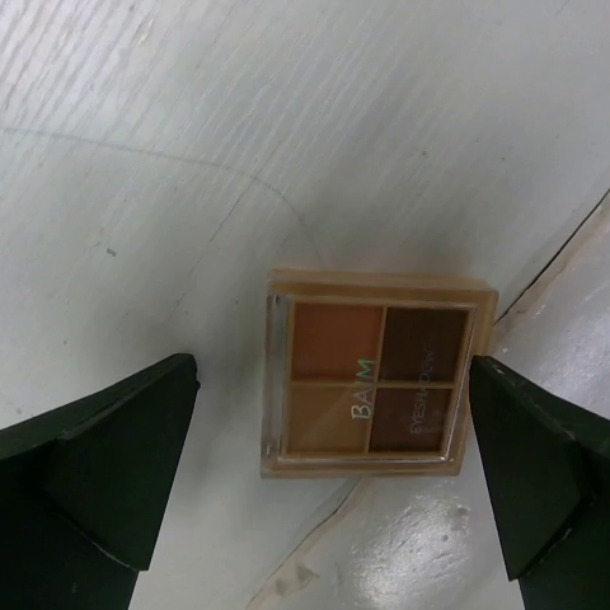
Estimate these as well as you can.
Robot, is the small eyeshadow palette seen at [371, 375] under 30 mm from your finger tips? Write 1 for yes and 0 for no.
1

